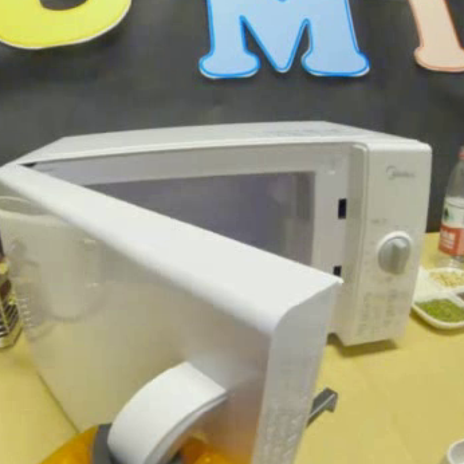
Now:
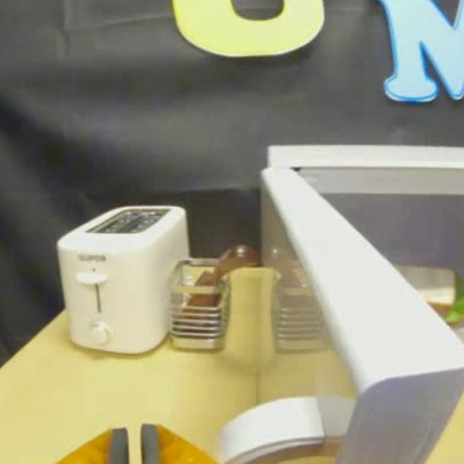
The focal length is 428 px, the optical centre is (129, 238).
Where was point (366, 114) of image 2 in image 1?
[179, 95]
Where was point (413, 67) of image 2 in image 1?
[232, 43]
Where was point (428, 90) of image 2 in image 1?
[248, 65]
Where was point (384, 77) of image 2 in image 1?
[199, 55]
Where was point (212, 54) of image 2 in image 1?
[16, 48]
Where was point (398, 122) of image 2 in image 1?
[215, 101]
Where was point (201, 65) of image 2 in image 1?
[9, 60]
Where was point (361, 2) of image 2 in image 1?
out of view
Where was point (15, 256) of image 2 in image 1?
out of view
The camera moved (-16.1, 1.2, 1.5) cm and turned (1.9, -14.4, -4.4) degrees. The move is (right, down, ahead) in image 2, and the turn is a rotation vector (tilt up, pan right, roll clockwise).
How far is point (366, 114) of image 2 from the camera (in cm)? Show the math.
In image 1: (179, 95)
Lens distortion: too large to triangulate
Estimated depth ≈ 71.8 cm
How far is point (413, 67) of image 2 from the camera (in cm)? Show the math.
In image 1: (232, 43)
Lens distortion: too large to triangulate
Estimated depth ≈ 65.9 cm
